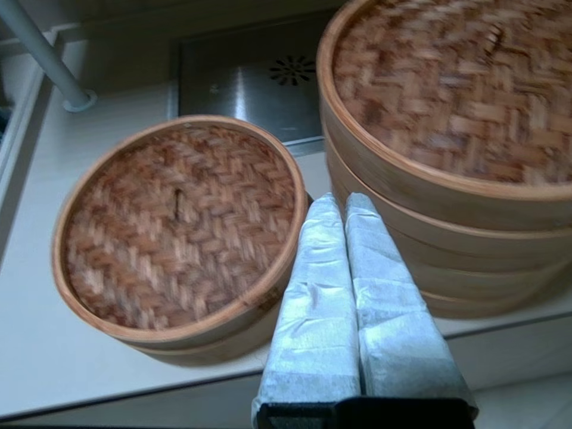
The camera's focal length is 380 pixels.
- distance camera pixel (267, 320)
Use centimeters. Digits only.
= 37.2
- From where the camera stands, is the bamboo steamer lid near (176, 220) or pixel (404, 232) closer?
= pixel (404, 232)
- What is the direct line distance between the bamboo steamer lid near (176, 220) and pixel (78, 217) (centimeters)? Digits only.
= 11.7
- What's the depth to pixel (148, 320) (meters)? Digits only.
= 0.364
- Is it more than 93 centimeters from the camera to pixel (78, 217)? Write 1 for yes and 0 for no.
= 0
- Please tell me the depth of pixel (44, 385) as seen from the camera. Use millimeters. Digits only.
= 419
